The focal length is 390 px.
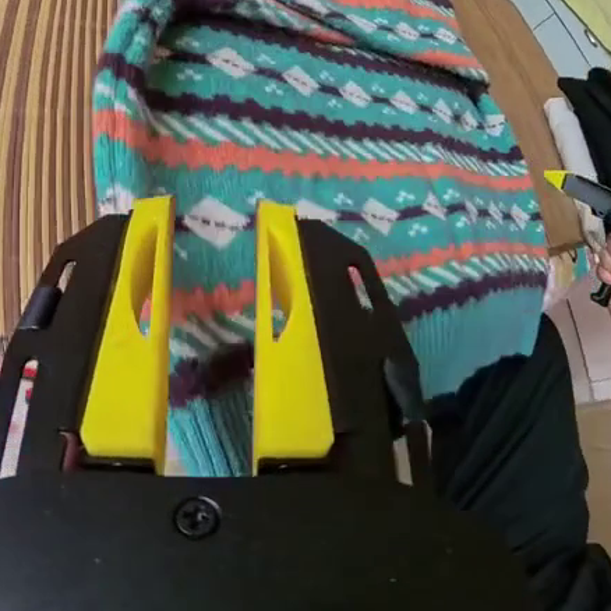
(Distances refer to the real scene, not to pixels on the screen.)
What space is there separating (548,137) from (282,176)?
1013mm

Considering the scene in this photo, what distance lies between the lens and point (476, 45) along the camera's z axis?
2.813 ft

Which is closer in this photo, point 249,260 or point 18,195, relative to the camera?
point 18,195

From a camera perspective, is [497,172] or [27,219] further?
[497,172]

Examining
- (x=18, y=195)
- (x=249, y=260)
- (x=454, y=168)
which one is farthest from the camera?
(x=454, y=168)

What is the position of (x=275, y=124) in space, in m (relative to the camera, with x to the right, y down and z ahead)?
(-0.026, -0.184, 0.378)

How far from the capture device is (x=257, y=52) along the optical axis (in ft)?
1.28

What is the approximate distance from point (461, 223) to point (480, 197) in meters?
0.11

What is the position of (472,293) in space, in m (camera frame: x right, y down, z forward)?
(0.217, -0.008, 0.503)

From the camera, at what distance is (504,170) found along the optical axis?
0.67 metres

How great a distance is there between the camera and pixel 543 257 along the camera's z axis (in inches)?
26.61

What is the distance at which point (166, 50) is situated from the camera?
0.32 meters

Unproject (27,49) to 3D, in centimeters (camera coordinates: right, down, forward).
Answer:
(-24.5, -22.3, 24.0)

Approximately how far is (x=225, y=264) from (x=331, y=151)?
0.640ft

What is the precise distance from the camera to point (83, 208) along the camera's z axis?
0.26 m

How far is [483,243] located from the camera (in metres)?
0.55

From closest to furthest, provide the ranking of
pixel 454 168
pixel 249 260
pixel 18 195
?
pixel 18 195, pixel 249 260, pixel 454 168

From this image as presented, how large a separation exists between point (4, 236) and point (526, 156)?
0.99 m

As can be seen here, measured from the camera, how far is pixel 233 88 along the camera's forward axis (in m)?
0.36

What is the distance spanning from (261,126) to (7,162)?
0.802 feet

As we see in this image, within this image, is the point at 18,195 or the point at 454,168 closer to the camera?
the point at 18,195

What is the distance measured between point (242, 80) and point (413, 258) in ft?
0.90

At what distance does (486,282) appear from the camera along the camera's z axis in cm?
52.9
